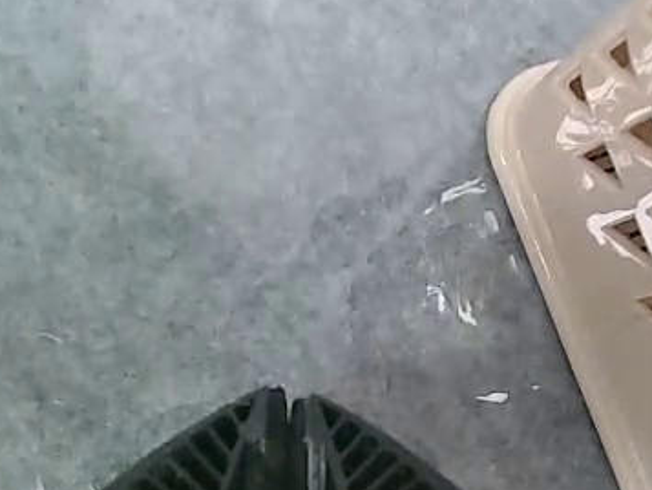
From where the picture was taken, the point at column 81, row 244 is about 7in away.
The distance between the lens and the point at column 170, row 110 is 7in.
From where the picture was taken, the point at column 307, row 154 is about 7in away.
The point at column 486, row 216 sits 8in from the camera.
